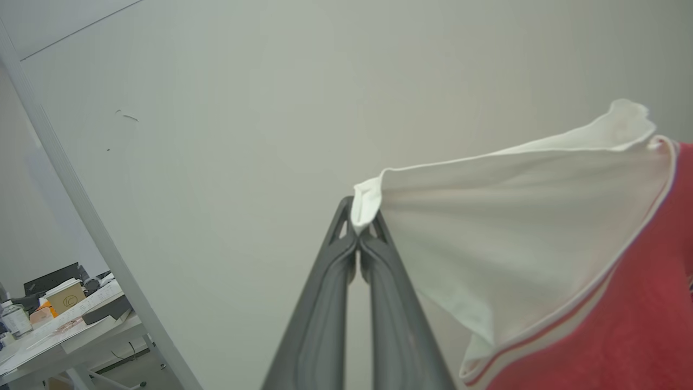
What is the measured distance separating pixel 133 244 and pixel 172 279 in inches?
2.98

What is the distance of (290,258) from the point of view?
1.381 feet

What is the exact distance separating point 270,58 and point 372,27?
6.04 inches

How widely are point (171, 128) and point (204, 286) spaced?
24.0 centimetres

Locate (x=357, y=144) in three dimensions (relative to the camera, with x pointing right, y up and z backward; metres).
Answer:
(0.019, 0.063, -0.398)

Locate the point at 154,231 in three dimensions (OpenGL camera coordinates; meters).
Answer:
(-0.276, -0.065, -0.374)

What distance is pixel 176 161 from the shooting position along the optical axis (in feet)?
1.218

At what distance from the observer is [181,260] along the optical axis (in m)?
0.384

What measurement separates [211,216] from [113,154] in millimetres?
162

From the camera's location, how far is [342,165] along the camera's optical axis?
40.6 centimetres

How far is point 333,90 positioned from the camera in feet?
1.255

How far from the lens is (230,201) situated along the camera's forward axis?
15.02 inches

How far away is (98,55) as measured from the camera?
350mm

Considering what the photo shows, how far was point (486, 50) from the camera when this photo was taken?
1.294ft

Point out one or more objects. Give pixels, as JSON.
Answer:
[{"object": "garment", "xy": [520, 232]}]
